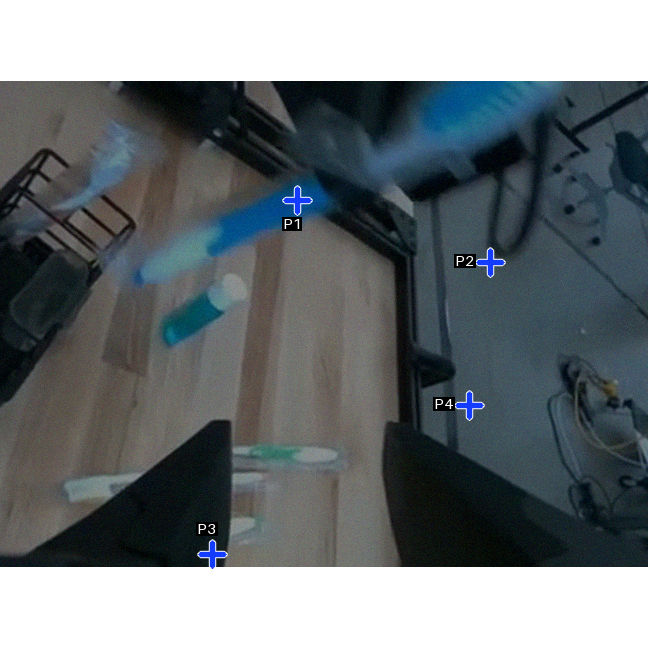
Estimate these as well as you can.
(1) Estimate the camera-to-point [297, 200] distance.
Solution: It's about 0.18 metres away.
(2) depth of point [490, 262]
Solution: 3.27 metres.
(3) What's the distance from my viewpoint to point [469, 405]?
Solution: I'd estimate 2.59 metres.
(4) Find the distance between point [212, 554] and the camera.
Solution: I'd estimate 0.08 metres.
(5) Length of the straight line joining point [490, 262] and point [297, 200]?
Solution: Just about 3.23 metres.
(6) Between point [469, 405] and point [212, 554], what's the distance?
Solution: ~2.61 metres
